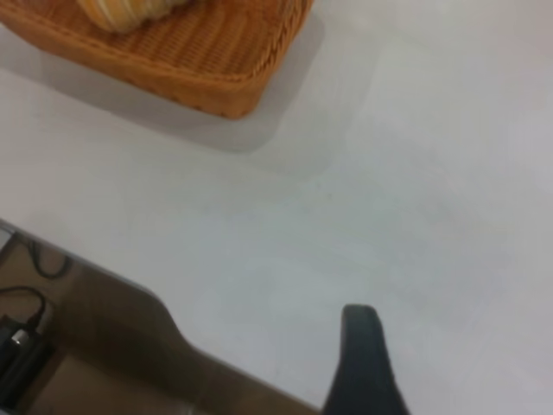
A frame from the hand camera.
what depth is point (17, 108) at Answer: 501 mm.
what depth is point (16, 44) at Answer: 534 mm.
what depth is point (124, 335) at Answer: 1273 mm.
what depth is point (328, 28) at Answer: 569 mm.
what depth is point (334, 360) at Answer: 413 mm.
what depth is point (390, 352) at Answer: 418 mm.
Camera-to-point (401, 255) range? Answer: 455 mm.
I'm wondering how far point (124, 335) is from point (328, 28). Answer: 956 mm.
